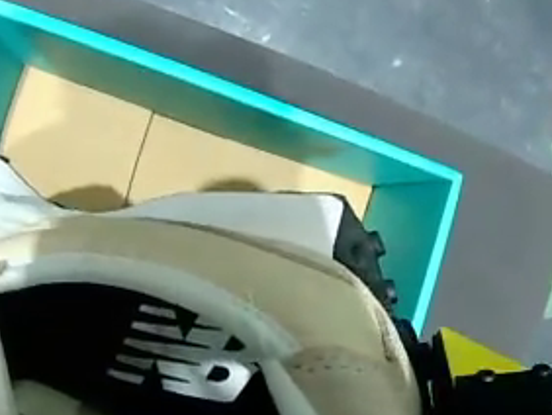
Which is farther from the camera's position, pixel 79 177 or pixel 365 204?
pixel 365 204

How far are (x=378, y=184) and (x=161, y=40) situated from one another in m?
0.239

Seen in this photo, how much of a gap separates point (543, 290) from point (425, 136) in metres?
0.260

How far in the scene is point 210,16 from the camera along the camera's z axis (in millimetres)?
1101

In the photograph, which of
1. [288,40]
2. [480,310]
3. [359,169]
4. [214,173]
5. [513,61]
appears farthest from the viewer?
[513,61]

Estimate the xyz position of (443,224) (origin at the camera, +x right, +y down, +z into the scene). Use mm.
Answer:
(106, 11, 249)

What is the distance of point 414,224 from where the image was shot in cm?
28.5

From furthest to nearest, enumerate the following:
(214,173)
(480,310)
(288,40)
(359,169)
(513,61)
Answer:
(513,61)
(288,40)
(480,310)
(214,173)
(359,169)

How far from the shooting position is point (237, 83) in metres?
0.364

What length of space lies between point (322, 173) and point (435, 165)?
0.138m

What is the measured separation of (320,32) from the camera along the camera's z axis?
115.0cm

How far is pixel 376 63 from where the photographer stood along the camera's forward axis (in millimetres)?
1179

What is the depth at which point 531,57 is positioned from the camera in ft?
4.150

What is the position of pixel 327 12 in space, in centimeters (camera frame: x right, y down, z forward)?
(12.9, -58.2, 114.9)

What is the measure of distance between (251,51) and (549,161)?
1.395 meters

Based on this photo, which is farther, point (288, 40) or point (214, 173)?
point (288, 40)

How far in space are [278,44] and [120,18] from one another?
86.2cm

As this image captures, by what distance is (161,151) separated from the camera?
13.80 inches

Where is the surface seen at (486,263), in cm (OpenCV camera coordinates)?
(23.0, 6.5, 41.7)

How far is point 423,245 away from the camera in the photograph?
26.5cm

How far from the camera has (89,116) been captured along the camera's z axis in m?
0.337

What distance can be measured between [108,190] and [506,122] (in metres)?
1.339

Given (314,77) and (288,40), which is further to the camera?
(288,40)
